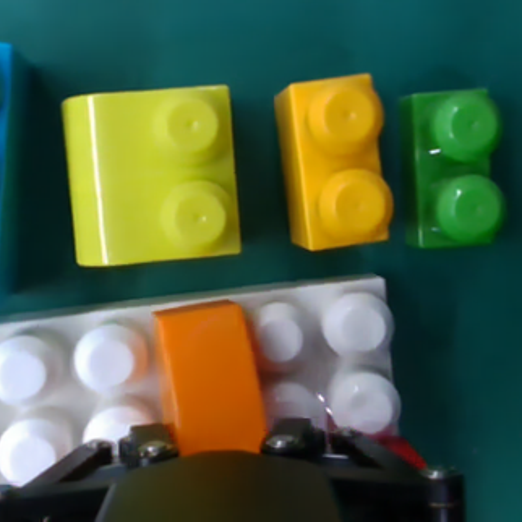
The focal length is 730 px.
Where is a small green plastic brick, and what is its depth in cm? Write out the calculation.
Position in the image: (449, 119)
Opposite edges: (448, 93), (457, 245)
Span in the image = √((457 − 448)² + (245 − 93)²) = 152 px
True span ≈ 5.9 cm
Distance from the camera = focal length × true span / span in the image = 730 × 5.9 / 152 = 28.3 cm
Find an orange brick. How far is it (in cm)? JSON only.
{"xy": [208, 362], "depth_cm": 22.2}
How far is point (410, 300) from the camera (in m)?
0.322
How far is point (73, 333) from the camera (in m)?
0.283
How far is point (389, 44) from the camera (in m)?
0.313
